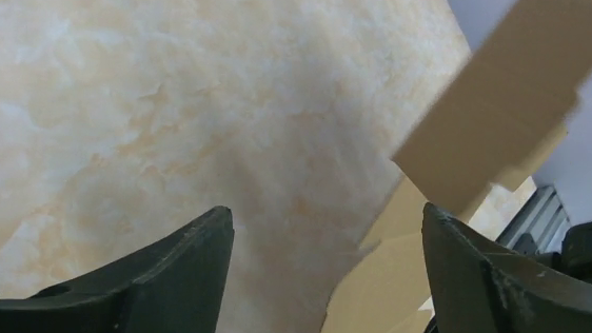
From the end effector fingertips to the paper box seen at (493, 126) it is 6.7 centimetres.
